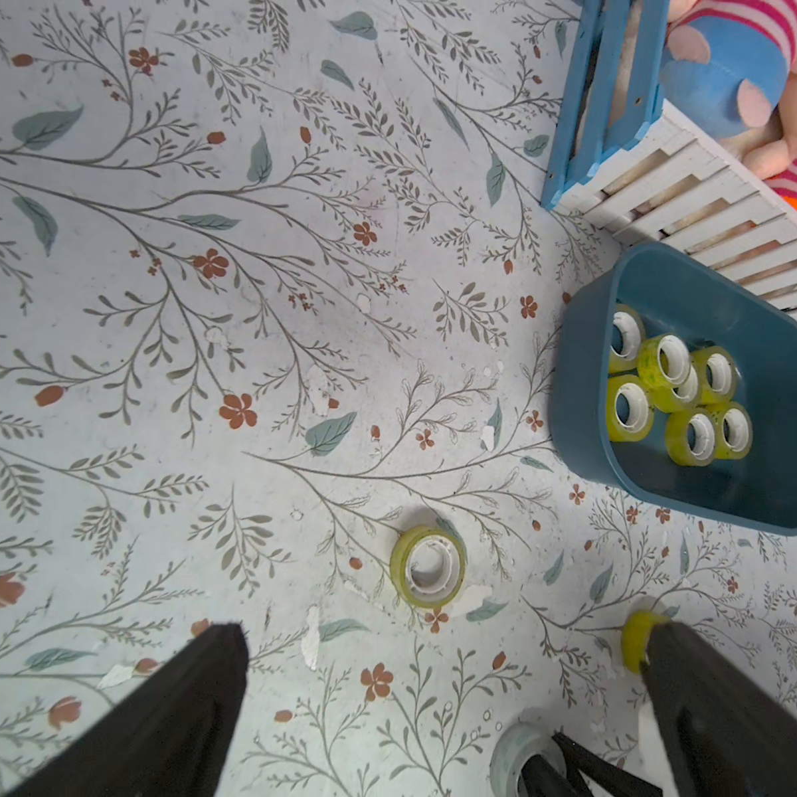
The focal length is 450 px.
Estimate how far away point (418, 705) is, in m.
0.266
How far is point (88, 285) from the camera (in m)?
0.217
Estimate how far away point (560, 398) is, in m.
0.319
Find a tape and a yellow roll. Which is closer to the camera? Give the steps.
Tape: pixel (430, 554), depth: about 28.0 cm
Yellow roll: pixel (691, 455), depth: about 37.5 cm
Depths: 28.0 < 37.5
Closer: tape
